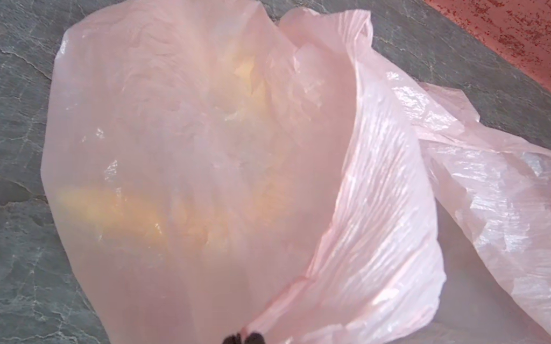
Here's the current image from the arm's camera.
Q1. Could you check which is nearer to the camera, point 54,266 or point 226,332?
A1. point 226,332

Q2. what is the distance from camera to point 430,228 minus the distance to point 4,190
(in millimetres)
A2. -93 millimeters

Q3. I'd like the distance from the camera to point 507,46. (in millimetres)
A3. 616 millimeters

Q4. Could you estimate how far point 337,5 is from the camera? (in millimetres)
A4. 459 millimeters

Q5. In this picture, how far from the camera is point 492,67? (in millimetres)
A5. 574 millimeters

